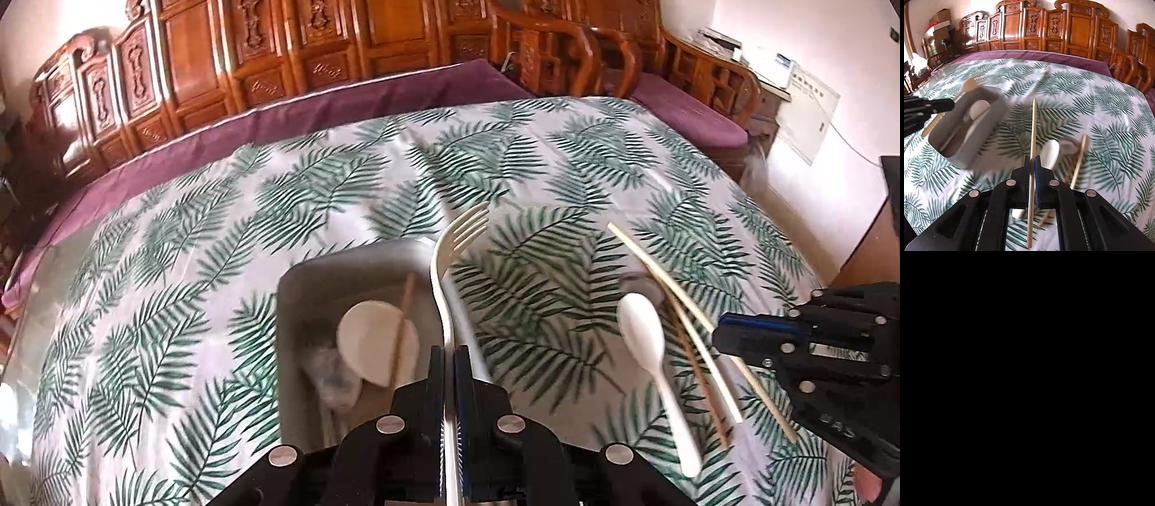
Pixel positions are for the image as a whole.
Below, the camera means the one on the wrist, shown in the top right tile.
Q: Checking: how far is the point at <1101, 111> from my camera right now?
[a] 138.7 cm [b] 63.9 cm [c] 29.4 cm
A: c
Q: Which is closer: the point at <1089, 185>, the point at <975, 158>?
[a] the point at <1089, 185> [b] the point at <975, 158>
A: a
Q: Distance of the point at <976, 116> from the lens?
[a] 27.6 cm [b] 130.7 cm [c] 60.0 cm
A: a
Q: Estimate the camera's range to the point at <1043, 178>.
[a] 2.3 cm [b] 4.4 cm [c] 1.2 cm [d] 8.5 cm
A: d
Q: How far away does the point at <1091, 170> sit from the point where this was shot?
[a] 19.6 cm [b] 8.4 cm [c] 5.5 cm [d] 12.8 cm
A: a
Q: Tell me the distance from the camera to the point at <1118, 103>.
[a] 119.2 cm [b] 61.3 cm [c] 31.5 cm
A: c
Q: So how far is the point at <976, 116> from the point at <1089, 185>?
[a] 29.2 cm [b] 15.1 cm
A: a
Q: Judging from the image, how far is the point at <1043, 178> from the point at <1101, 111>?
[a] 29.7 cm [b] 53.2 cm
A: a
